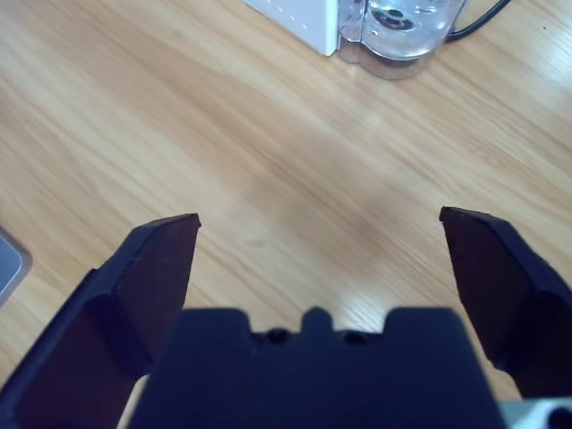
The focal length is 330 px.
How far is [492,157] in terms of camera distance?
23.9 centimetres

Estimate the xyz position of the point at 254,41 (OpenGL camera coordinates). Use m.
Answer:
(-0.025, 0.142, -0.279)

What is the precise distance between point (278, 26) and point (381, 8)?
0.104 metres

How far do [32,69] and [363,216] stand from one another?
307 mm

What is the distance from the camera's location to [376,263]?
23.7 cm

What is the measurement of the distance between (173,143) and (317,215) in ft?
0.423

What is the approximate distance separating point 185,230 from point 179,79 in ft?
0.692

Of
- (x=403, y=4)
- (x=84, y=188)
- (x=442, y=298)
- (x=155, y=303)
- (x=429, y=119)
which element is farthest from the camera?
(x=84, y=188)

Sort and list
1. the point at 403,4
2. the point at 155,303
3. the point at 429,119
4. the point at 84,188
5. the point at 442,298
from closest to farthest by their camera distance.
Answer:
the point at 155,303 → the point at 403,4 → the point at 442,298 → the point at 429,119 → the point at 84,188

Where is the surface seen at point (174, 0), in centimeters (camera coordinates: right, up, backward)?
(-9.4, 18.1, -29.5)

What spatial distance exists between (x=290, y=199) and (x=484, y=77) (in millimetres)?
181

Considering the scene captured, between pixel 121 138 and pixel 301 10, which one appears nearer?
pixel 301 10

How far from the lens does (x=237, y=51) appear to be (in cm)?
28.0

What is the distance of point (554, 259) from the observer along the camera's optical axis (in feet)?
0.726

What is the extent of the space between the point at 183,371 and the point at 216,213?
215mm

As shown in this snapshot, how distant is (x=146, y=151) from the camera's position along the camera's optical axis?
0.275 metres

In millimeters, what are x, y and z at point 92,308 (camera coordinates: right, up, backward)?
(-41, -20, -73)

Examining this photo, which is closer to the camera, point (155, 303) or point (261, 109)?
point (155, 303)

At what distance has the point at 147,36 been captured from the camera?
29.2cm

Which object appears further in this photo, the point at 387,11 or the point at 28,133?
the point at 28,133

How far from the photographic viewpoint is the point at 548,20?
9.88 inches

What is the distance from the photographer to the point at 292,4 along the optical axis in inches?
9.48

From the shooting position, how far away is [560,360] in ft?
0.207
